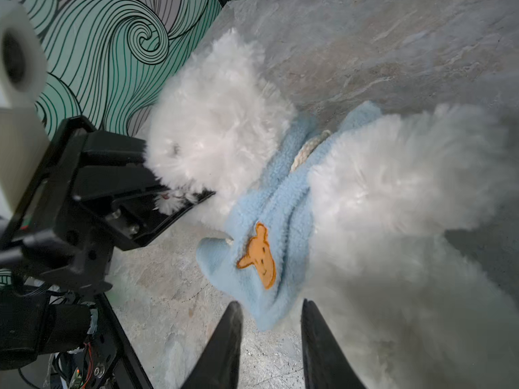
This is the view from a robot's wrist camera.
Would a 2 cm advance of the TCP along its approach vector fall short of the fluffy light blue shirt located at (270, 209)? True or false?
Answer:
true
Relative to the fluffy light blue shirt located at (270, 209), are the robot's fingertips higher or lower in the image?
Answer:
lower
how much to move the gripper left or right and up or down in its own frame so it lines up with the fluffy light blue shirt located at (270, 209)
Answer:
right by 0.2 cm / up by 2.1 cm
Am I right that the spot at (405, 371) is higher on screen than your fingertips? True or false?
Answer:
false
